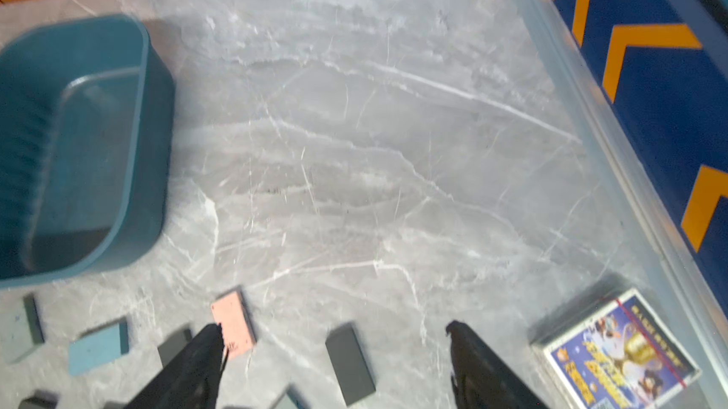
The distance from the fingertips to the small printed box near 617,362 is 10 inches.
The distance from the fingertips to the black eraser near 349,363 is 7 inches.
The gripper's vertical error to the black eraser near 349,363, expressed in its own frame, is 6 inches down.
